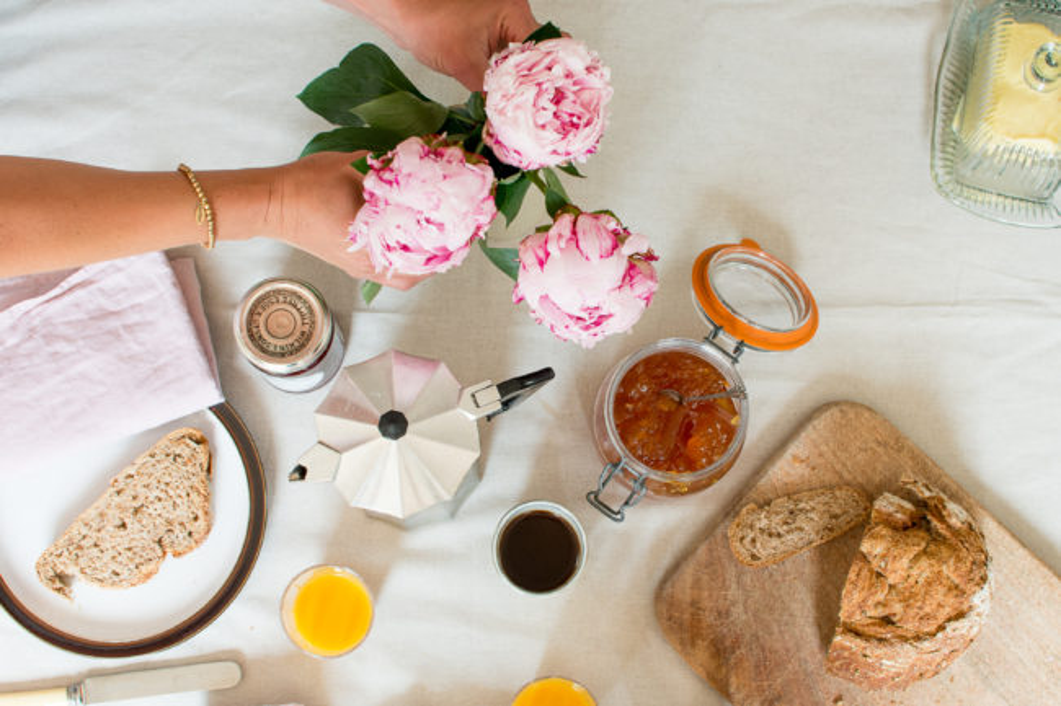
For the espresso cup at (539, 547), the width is 0.07 meters.
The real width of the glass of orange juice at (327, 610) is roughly 0.07 meters.
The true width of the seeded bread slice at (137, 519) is 0.07 meters.
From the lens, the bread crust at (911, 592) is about 0.60 meters away.
